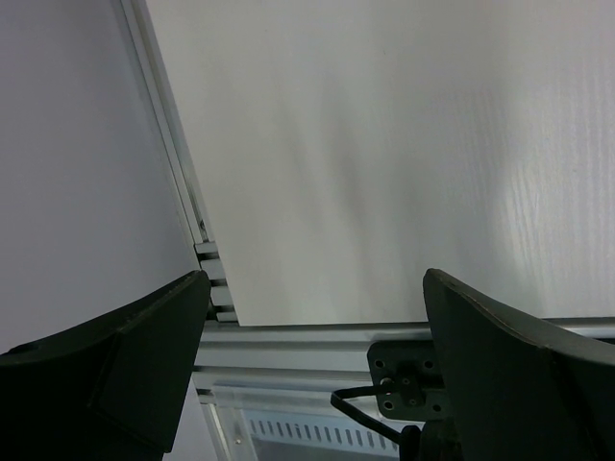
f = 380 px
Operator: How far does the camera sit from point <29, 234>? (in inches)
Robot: Around 11.1 inches
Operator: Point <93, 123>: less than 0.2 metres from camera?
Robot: No
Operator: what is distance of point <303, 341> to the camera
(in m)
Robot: Around 0.346 metres
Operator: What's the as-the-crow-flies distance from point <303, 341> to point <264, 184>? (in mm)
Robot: Around 147 millimetres
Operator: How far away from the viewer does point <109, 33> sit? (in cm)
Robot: Around 35.8 centimetres
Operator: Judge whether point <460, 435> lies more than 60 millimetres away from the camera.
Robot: Yes
